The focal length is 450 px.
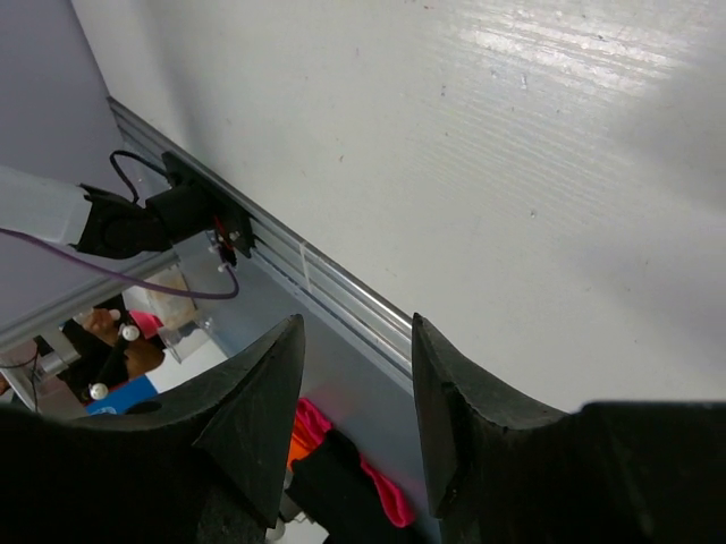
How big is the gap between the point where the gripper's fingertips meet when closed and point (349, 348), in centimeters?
31.8

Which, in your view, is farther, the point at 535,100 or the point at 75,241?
the point at 75,241

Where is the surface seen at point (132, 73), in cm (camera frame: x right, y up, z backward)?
(-30.1, 24.6, -55.2)

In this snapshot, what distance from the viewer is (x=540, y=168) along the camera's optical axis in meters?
0.200

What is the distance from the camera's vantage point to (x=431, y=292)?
0.310 m

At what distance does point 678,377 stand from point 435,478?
164mm

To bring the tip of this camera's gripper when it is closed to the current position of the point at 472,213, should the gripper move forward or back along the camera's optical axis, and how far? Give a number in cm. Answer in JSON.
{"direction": "forward", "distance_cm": 9.6}

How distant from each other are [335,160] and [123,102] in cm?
50.6

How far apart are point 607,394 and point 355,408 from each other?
1.154 feet

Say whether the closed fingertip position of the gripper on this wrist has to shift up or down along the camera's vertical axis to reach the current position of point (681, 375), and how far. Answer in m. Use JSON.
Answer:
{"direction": "down", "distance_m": 0.029}

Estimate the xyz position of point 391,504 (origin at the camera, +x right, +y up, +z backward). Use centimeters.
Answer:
(2.5, -30.0, -56.5)

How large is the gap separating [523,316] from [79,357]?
0.998 metres

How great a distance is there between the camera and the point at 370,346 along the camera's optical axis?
419 mm

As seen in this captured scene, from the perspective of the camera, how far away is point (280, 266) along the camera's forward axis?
1.619ft

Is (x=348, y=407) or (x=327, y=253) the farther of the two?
(x=348, y=407)

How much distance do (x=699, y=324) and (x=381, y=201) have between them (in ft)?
0.618

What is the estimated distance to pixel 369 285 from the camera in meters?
0.372

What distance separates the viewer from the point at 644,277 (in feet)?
0.617

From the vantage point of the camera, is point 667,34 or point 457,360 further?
point 667,34

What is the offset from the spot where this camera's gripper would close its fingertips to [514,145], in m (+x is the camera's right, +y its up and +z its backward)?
(0.071, 0.076, -0.055)

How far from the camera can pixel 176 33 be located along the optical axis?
0.406 meters

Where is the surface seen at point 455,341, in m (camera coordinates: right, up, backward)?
(0.059, -0.051, -0.319)

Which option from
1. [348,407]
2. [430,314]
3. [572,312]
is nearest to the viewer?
[572,312]

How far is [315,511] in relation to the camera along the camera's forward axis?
0.692 metres

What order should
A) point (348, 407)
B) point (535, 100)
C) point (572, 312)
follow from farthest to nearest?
1. point (348, 407)
2. point (572, 312)
3. point (535, 100)

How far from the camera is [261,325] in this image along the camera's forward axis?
0.673m

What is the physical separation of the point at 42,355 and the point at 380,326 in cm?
85.6
